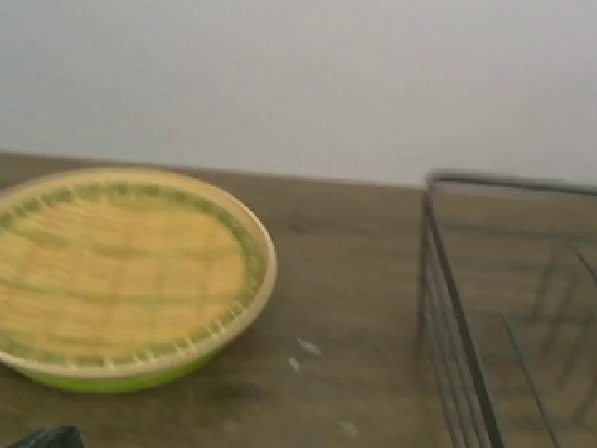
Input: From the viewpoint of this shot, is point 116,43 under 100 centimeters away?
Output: Yes
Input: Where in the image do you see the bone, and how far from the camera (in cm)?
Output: I'd need a view that shows the bone, and this one doesn't.
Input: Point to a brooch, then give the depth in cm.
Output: I can't tell, because I don't see any brooch.
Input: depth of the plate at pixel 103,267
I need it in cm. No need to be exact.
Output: Looking through the camera, the plate at pixel 103,267 is about 44 centimeters away.
